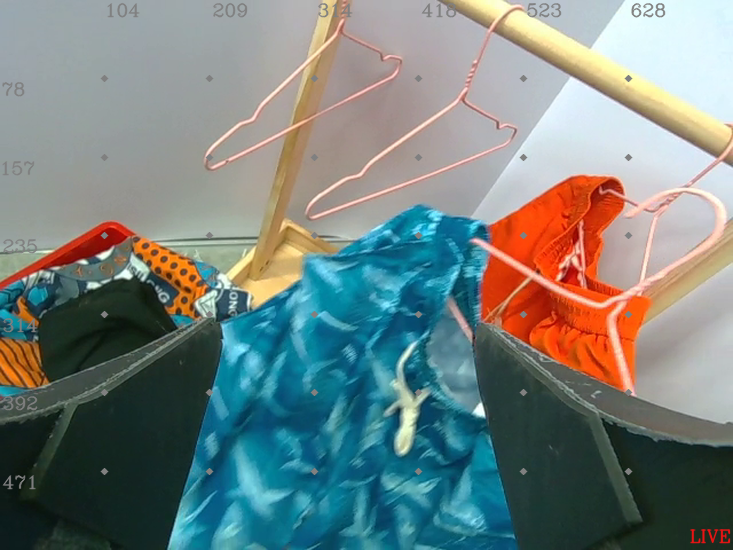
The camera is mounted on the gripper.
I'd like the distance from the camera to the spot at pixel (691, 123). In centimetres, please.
around 43.2 centimetres
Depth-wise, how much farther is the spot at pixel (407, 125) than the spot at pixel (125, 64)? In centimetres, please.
around 24.4 centimetres
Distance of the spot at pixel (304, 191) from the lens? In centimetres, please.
around 86.9 centimetres
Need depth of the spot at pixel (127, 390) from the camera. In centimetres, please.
around 9.1 centimetres
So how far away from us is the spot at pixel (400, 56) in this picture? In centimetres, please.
around 69.9 centimetres
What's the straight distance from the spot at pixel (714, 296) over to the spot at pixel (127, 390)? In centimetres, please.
around 79.3 centimetres
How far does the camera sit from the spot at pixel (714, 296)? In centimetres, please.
around 65.1 centimetres
